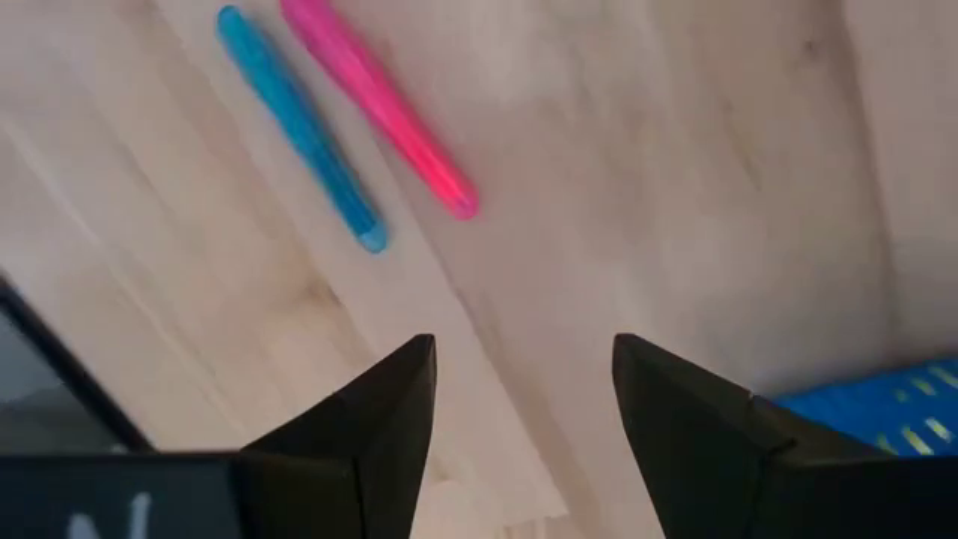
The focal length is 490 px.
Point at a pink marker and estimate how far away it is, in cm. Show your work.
Position in the image: (334, 45)
Opposite edges: (368, 115), (396, 91)
Span in pixels = sqrt((396 - 368)^2 + (115 - 91)^2) = 37 px
True span: about 1.2 cm
Distance = focal length * true span / span in pixels = 490 * 1.2 / 37 = 15.9 cm
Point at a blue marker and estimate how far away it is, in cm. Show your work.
Position in the image: (267, 75)
Opposite edges: (288, 138), (318, 118)
Span in pixels = sqrt((318 - 288)^2 + (138 - 118)^2) = 36 px
True span: about 1.2 cm
Distance = focal length * true span / span in pixels = 490 * 1.2 / 36 = 16.3 cm
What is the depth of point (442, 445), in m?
0.217
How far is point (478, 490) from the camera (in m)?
0.225
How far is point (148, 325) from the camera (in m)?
0.217
